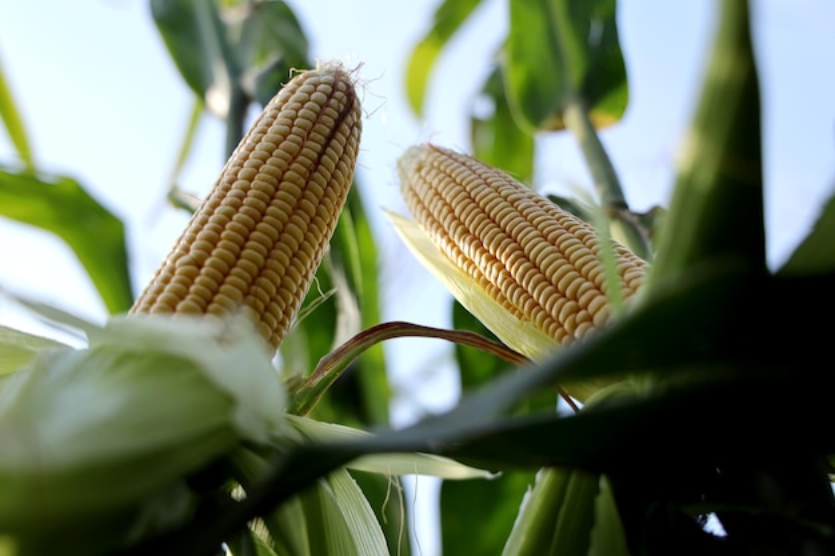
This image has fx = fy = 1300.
1. How far from the camera would you say the corn cob at (267, 211) is?
20.4 inches
2. How far is the stem at (374, 338) from where the picture was taken?
20.3 inches
3. Is the separation between the spot at (244, 260) and the camera under 40 inches? Return a boolean.
true
4. From where this photo was taken, how far away is the spot at (658, 331)?
14.3 inches
5. Checking: how far is the spot at (747, 470) from my camera right now?
15.7 inches
